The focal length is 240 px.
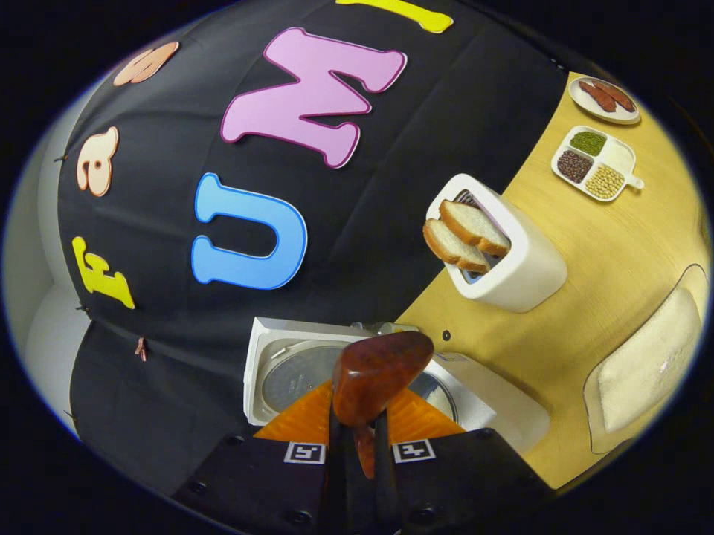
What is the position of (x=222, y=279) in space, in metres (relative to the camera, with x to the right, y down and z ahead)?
(-0.374, 0.036, 0.588)

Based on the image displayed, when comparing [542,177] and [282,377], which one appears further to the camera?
[542,177]

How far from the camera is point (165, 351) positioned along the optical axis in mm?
688

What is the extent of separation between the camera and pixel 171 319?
26.23 inches

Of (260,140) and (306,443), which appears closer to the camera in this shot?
(306,443)

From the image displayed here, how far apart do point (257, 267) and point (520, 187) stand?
671 millimetres

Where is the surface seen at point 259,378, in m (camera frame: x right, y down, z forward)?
(-0.132, 0.171, 0.272)

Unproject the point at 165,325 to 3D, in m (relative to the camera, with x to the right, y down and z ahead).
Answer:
(-0.749, 0.248, 0.680)

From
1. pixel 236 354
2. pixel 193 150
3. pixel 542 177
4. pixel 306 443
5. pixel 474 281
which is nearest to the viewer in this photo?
pixel 306 443

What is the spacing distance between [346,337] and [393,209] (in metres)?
0.36

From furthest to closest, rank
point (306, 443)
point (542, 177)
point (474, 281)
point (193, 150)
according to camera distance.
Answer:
point (193, 150) → point (542, 177) → point (474, 281) → point (306, 443)

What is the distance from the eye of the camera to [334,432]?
3.02 inches

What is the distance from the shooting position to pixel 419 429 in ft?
0.25

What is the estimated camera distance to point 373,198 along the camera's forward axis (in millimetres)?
521

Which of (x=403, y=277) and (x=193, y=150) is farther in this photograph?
(x=403, y=277)

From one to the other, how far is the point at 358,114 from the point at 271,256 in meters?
0.43

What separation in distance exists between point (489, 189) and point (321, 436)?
39.6 cm

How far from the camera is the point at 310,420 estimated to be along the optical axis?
0.280 ft

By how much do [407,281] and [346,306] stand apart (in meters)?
0.20

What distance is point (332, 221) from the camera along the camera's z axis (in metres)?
0.55

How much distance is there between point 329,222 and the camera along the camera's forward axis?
54.5cm

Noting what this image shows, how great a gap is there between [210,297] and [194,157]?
46.5cm

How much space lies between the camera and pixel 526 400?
0.780 feet
